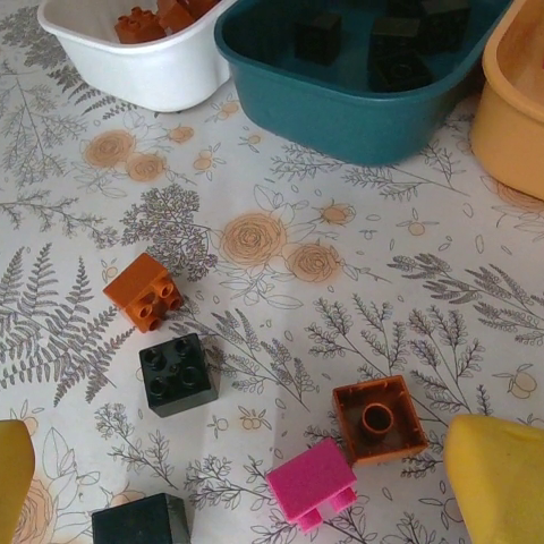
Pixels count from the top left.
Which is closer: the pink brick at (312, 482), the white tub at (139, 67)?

the pink brick

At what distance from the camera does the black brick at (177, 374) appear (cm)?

21.7 cm

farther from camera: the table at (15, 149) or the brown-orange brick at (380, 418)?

the table

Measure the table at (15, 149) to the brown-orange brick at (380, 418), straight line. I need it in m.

0.339 m

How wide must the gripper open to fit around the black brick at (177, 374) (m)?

0.032 m

